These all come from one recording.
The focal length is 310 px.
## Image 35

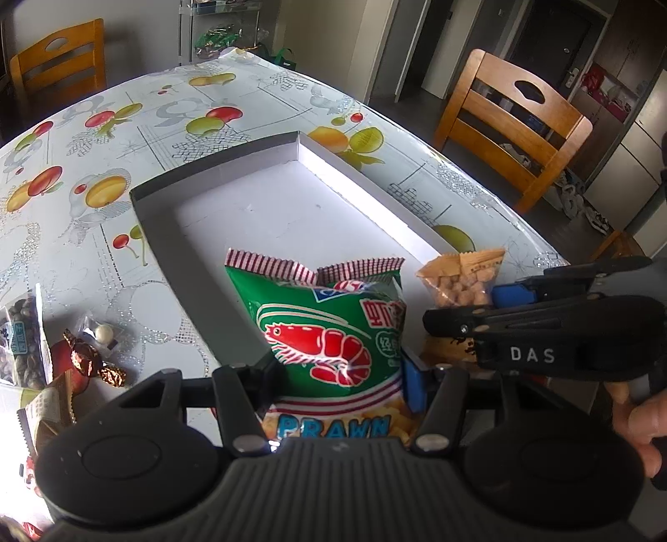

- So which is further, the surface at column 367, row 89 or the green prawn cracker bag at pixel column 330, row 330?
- As for the surface at column 367, row 89 and the green prawn cracker bag at pixel column 330, row 330, the farther away is the surface at column 367, row 89.
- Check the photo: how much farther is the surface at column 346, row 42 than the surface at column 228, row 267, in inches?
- Along the optical axis, the surface at column 346, row 42 is offset behind the surface at column 228, row 267 by 64.9 in.
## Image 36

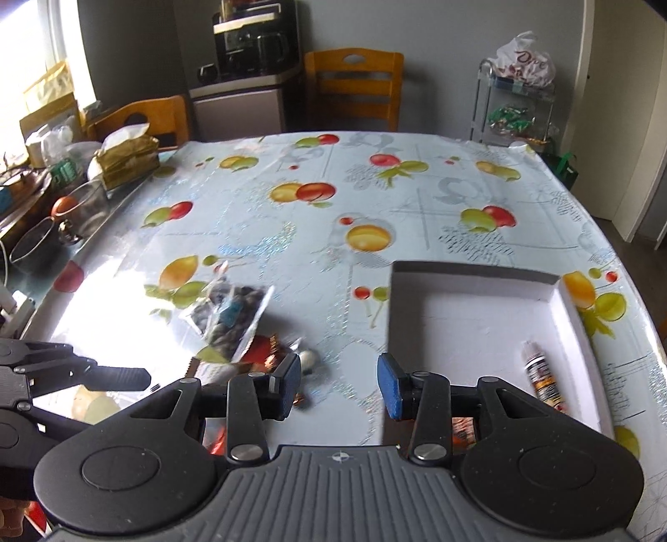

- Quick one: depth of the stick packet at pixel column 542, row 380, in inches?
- The z-distance from the camera to the stick packet at pixel column 542, row 380 is 8.6 in.
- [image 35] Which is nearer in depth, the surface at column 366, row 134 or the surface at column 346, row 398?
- Between the surface at column 366, row 134 and the surface at column 346, row 398, the one closer to the camera is the surface at column 346, row 398.
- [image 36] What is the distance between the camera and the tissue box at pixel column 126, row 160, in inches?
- The camera's distance to the tissue box at pixel column 126, row 160 comes out to 20.0 in.
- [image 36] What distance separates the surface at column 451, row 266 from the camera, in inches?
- The surface at column 451, row 266 has a depth from the camera of 11.5 in.
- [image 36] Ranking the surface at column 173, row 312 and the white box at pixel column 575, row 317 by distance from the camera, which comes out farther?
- Of the surface at column 173, row 312 and the white box at pixel column 575, row 317, the more remote from the camera is the surface at column 173, row 312.
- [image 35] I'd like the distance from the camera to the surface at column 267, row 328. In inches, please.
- The surface at column 267, row 328 has a depth from the camera of 5.1 in.
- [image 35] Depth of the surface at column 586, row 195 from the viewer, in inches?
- The camera's distance to the surface at column 586, row 195 comes out to 87.4 in.
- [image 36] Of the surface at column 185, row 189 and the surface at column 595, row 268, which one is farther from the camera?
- From the camera's viewpoint, the farther of the surface at column 595, row 268 and the surface at column 185, row 189 is the surface at column 185, row 189.
